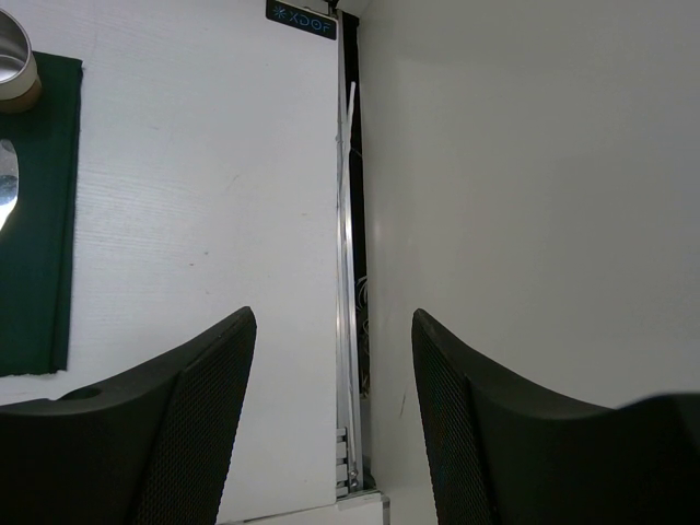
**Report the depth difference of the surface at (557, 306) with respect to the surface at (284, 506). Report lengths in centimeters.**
Around -16.0cm

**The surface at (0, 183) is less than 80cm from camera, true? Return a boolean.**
True

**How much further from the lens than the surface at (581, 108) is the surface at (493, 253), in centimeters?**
Around 8.2cm

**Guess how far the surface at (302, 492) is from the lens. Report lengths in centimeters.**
Around 53.4cm

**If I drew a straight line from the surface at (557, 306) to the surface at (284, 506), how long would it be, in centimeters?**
Around 39.9cm

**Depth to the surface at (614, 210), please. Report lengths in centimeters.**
Around 32.2cm

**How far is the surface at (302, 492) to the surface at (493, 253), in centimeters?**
Around 37.5cm

